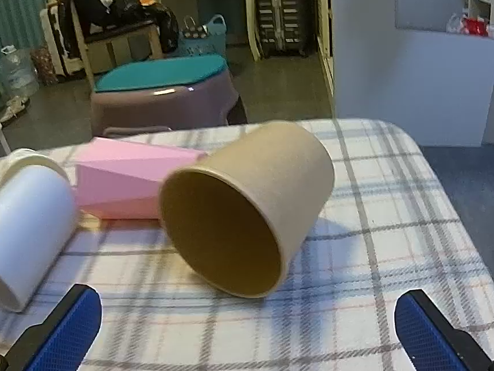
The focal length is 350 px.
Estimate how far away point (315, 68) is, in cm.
201.4
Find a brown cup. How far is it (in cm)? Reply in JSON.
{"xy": [238, 212], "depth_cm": 25.2}
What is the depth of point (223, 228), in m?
0.242
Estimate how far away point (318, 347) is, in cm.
17.6
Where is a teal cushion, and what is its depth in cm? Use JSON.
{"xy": [171, 72], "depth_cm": 73.3}
